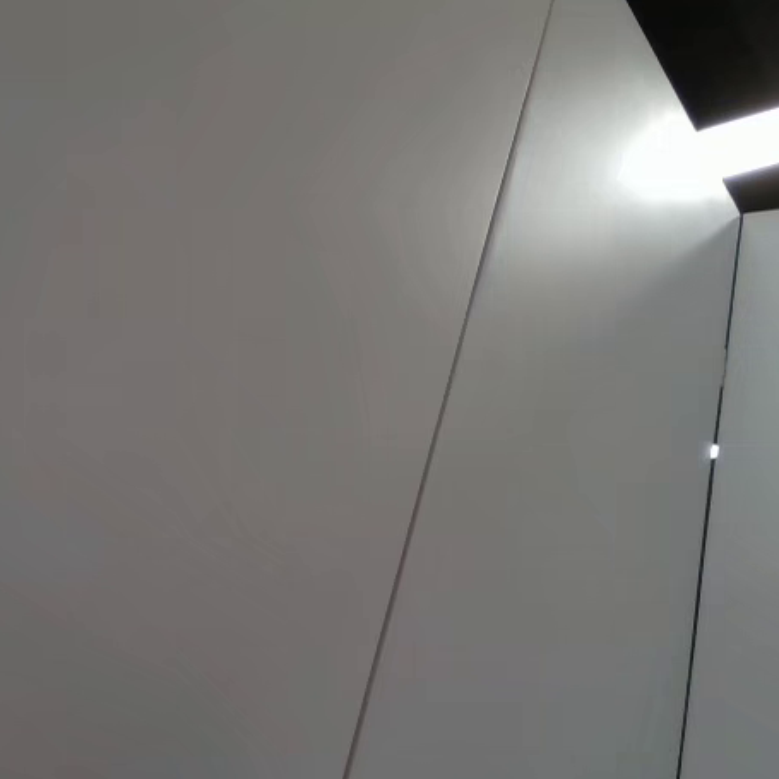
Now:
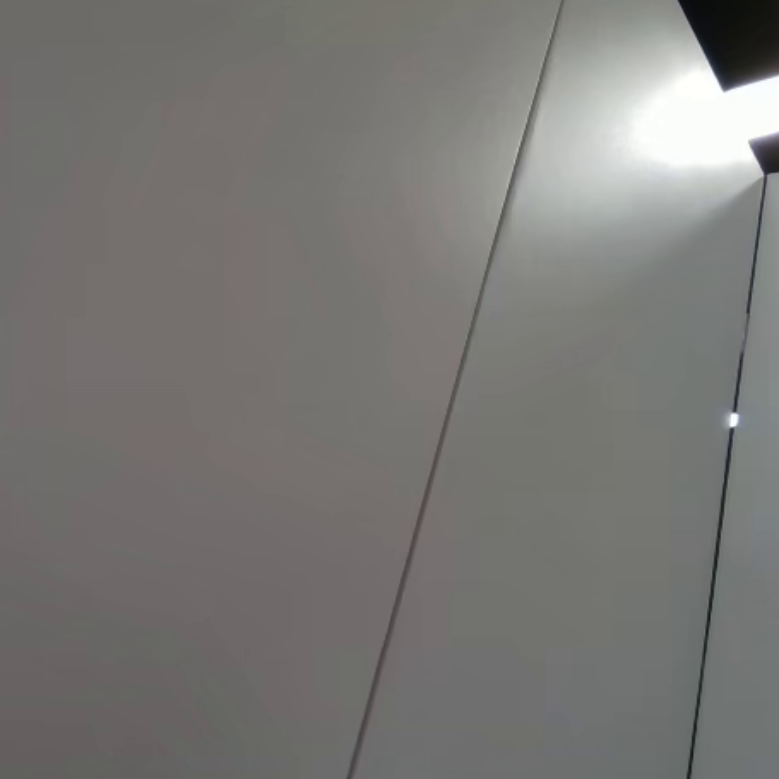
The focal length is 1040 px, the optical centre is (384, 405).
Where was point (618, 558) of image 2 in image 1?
[602, 589]
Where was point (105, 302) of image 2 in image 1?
[99, 343]
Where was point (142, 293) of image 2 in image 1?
[135, 334]
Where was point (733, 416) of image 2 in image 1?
[714, 448]
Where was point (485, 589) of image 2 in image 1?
[469, 619]
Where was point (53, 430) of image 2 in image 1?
[49, 466]
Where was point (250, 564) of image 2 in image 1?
[239, 594]
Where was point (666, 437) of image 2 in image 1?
[648, 469]
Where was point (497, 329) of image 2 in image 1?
[479, 365]
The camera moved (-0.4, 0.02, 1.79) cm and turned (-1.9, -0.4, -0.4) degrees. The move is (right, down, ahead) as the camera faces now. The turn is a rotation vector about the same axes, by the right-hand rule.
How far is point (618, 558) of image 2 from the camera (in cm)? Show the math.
Match in image 1: (602, 589)
Lens distortion: small
With the camera's turn undone = (602, 589) rotated by (1.9, 0.4, 0.4) degrees = (607, 555)
Parallax in x = 607 − 618 = -11 px
Pixels from centre = 607 − 384 = 223 px
Depth = (focal length × move right − pixels from centre × move ahead) ÷ parallax = (1040 × (-0.4) − 223 × 1.79) ÷ (-11) = (-416 − 399.17) ÷ (-11) = -815.17 ÷ (-11) = 74.1 cm
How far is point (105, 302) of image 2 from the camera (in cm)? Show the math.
Match in image 1: (99, 343)
Lens distortion: small
With the camera's turn undone = (99, 343) rotated by (1.9, 0.4, 0.4) degrees = (107, 306)
Parallax in y = 306 − 302 = 4 px, too small to triangulate
Depth ≈ 40.4 cm
